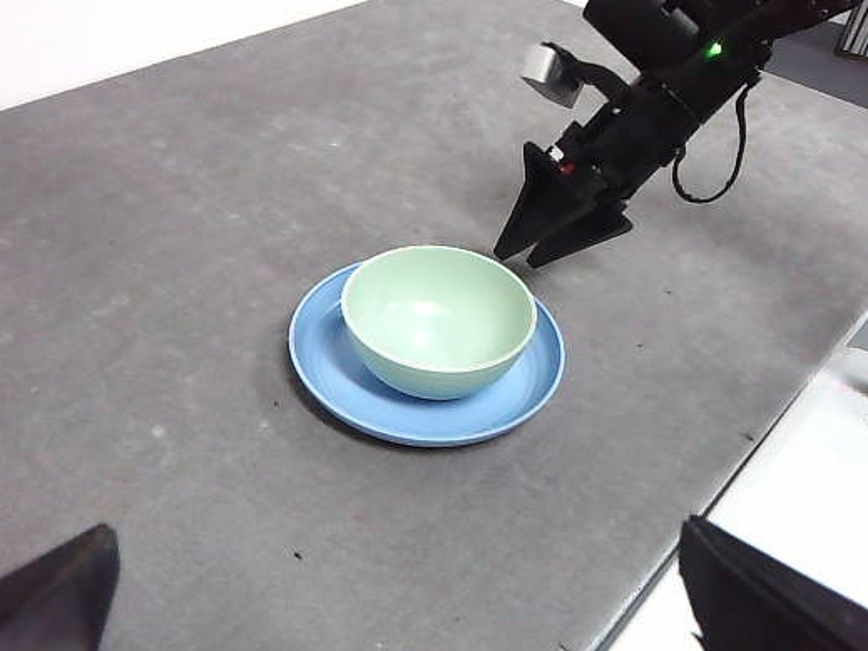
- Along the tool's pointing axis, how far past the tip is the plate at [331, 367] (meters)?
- about 0.400 meters
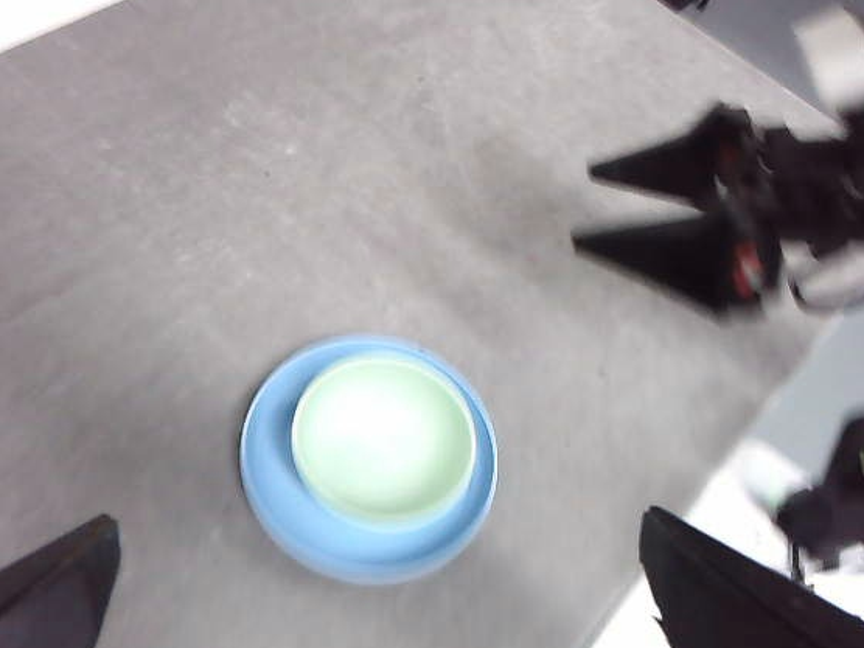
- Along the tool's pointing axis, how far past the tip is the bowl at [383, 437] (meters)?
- about 0.399 meters
